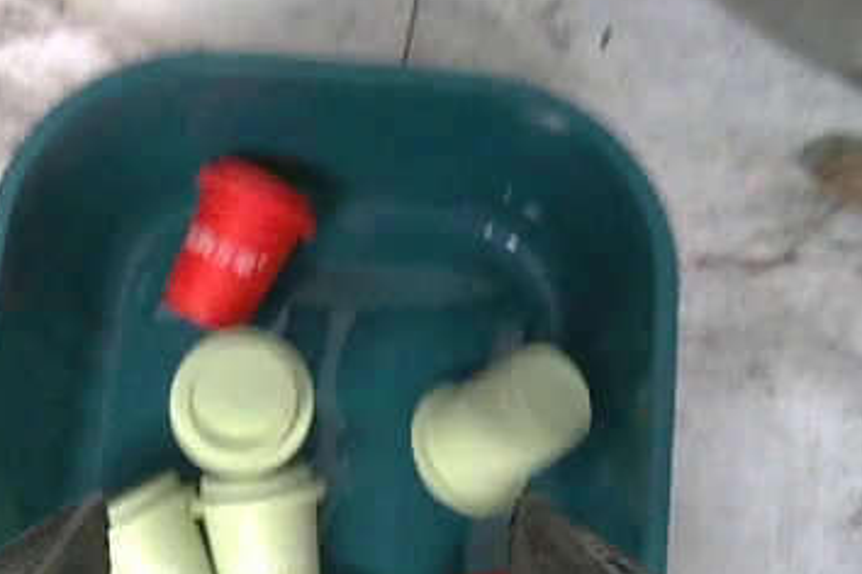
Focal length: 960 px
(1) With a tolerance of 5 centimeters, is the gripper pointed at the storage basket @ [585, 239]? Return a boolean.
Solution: False
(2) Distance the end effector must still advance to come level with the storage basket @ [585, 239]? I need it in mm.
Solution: About 118 millimeters, forward only.
